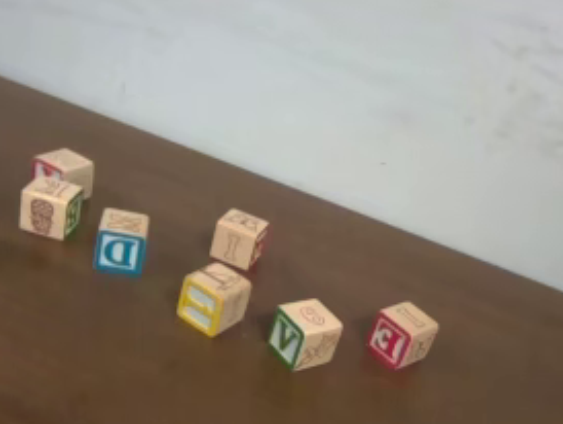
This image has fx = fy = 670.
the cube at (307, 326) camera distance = 39 centimetres
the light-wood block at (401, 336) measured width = 4 centimetres
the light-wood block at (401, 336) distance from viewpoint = 42 centimetres
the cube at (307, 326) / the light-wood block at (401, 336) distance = 7 centimetres
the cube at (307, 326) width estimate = 5 centimetres
